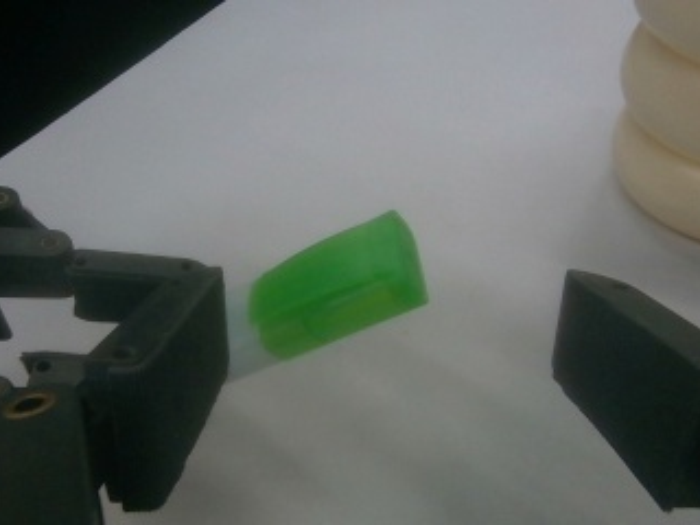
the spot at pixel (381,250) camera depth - 4.3 in
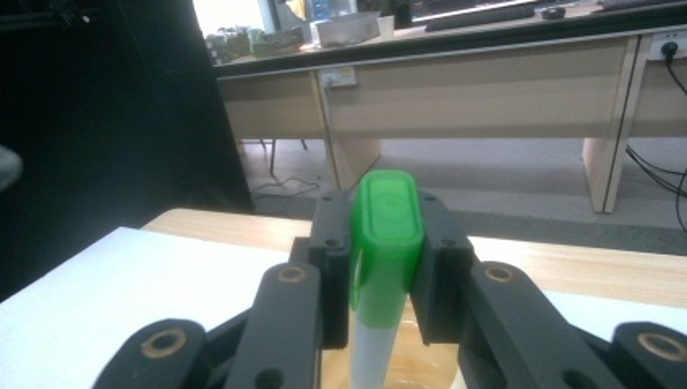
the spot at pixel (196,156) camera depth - 48.8 in
